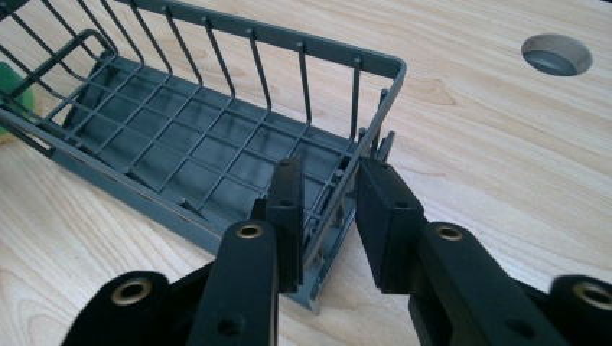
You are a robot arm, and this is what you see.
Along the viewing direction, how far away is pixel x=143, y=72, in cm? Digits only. 25.0
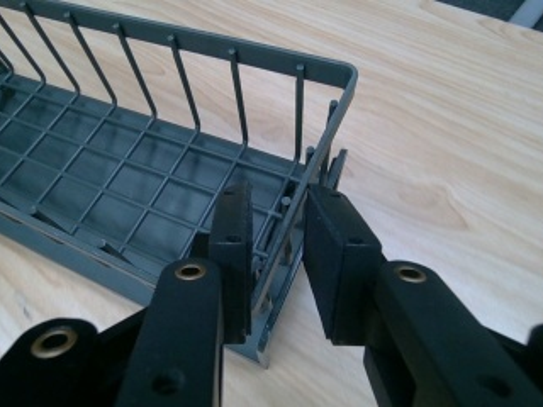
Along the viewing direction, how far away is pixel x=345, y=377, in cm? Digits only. 17.1
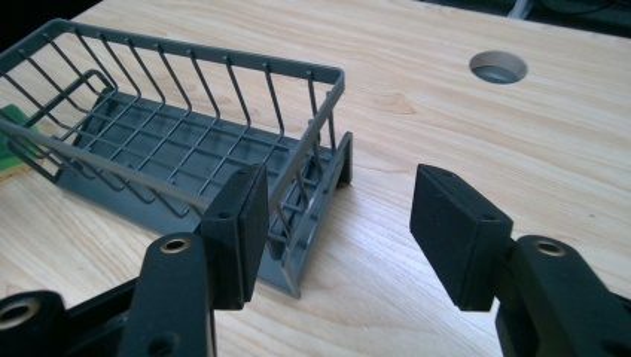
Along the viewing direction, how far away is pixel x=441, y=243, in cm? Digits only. 8.6
